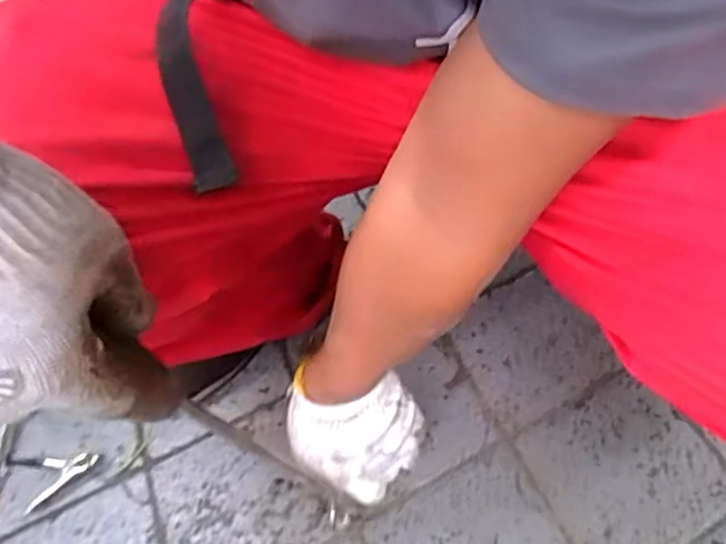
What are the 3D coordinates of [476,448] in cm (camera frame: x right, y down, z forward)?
(10.8, 16.2, 59.5)

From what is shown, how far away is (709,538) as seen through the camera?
1.644 ft

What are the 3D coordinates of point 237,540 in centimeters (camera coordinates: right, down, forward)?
(-10.1, 22.9, 60.2)

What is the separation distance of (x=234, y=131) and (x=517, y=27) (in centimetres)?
20.2

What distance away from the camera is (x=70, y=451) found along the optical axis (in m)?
0.696

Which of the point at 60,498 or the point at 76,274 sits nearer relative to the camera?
the point at 76,274

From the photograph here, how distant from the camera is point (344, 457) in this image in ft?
1.727

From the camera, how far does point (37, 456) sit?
2.301 feet

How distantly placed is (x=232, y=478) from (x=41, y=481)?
0.584ft

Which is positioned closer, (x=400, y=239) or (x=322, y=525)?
(x=400, y=239)

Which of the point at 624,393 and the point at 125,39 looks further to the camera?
the point at 624,393

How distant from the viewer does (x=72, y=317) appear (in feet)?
0.858

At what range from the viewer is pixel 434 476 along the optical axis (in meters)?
0.589

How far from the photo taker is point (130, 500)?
64.8 centimetres

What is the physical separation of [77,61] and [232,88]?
8.9 cm

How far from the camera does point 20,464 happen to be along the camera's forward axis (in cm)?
70.0

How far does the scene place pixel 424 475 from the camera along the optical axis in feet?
1.942

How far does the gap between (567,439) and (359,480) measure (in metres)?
0.194

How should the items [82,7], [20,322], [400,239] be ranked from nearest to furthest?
[20,322]
[400,239]
[82,7]

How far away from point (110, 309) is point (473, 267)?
161mm

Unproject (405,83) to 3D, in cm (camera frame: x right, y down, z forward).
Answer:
(2.7, -11.2, 37.1)

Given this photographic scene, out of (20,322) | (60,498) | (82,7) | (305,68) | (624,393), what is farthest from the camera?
(60,498)

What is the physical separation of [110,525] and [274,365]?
192mm
